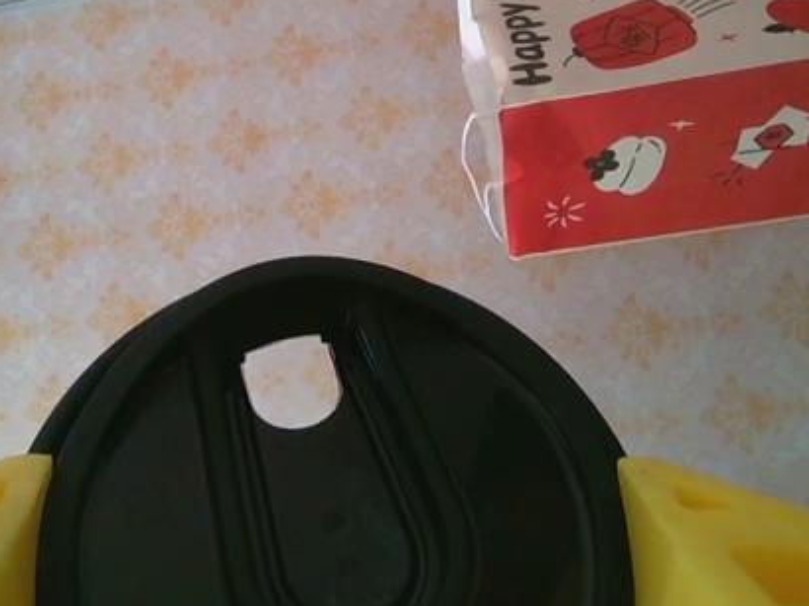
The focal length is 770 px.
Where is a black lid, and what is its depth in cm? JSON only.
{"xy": [429, 537], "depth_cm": 8.8}
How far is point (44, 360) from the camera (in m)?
0.668
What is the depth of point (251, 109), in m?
0.696
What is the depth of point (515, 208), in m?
0.412
